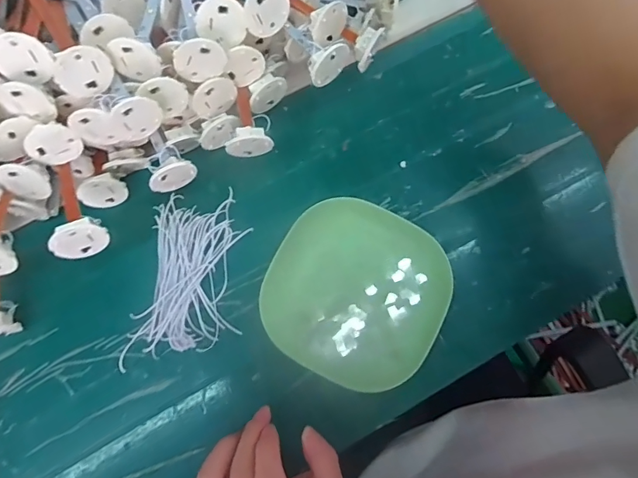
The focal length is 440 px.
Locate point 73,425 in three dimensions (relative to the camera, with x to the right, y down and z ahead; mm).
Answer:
(-197, 151, 358)

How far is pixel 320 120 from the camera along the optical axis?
0.423 metres

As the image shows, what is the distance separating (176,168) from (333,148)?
0.472 feet

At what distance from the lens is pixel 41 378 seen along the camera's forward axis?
0.369 metres

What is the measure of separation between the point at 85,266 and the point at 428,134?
338mm

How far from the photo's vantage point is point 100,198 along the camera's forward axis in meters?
0.388

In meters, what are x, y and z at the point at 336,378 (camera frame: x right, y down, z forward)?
(0.014, 0.112, 0.357)

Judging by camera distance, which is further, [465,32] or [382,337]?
[465,32]

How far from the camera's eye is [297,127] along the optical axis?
16.56 inches

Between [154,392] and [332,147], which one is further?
[332,147]

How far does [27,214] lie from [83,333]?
0.116 metres

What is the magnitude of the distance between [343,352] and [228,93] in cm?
23.5

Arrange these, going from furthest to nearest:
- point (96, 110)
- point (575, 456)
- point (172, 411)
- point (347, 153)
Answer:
point (347, 153) > point (172, 411) > point (96, 110) > point (575, 456)

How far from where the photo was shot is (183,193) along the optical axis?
15.76 inches

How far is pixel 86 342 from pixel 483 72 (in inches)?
17.57

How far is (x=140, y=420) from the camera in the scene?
365 mm

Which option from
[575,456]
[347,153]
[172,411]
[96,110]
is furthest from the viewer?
[347,153]

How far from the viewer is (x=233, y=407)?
0.367 meters

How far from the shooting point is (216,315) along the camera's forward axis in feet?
1.247

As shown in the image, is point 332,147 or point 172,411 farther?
point 332,147

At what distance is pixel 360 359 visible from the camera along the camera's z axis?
367 mm

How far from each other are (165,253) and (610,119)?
1.162 feet

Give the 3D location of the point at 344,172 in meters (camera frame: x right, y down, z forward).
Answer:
(0.023, -0.062, 0.413)
